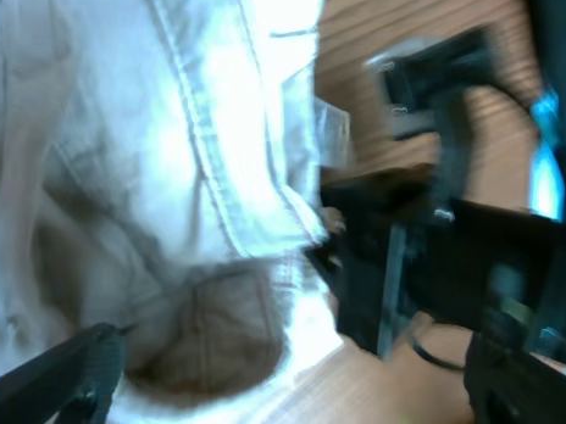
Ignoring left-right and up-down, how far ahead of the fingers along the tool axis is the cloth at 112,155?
Looks like 9.0 cm.
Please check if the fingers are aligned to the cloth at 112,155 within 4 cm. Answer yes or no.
No.
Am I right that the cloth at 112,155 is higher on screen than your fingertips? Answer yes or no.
Yes.
